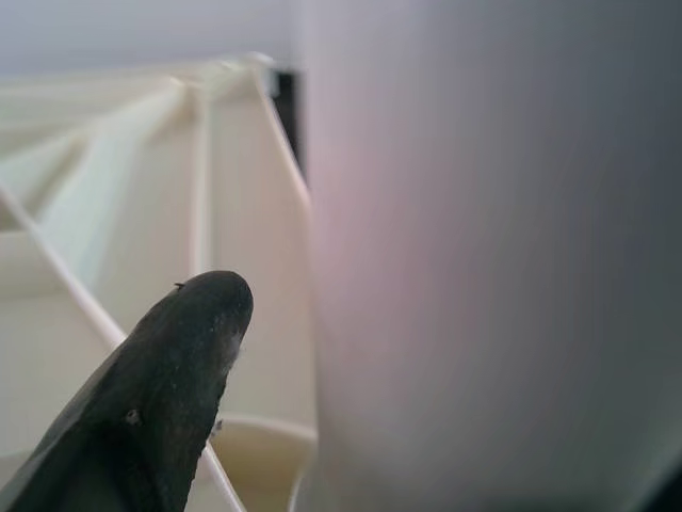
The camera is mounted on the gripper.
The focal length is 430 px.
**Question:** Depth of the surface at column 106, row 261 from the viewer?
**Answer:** The camera is 16.0 cm from the surface at column 106, row 261.

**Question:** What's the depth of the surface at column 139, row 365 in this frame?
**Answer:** It's about 6.4 cm away.

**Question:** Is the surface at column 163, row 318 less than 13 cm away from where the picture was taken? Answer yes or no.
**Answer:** yes

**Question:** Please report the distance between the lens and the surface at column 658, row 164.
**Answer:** Roughly 11.1 cm from the viewpoint.

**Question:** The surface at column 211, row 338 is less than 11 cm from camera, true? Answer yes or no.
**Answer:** yes

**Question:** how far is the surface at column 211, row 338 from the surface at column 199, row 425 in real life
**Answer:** About 1.4 cm apart.

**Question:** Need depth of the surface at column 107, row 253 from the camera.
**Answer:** Somewhere near 16.6 cm.

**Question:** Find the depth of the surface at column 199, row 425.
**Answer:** I'd say 7.0 cm.

